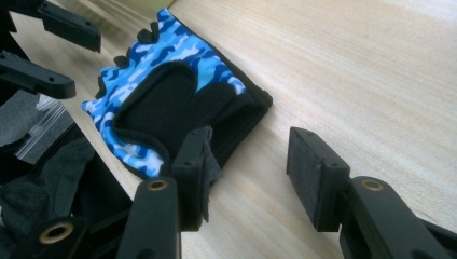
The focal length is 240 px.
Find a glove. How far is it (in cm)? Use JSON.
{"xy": [175, 89], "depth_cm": 14.0}
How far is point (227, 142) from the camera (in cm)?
12.8
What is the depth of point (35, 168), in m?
0.44
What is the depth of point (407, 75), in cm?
12.1
